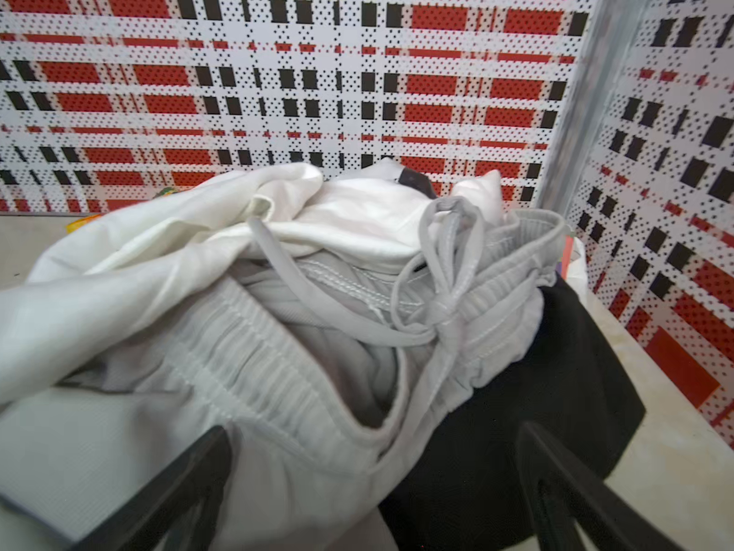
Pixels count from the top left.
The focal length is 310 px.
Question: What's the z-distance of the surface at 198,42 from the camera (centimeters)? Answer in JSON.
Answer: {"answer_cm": 39.3}

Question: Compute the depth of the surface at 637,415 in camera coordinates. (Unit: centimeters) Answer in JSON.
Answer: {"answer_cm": 18.2}

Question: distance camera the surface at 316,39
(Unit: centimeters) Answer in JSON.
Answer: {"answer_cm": 38.8}

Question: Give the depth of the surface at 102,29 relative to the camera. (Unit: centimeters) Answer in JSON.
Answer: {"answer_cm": 38.5}

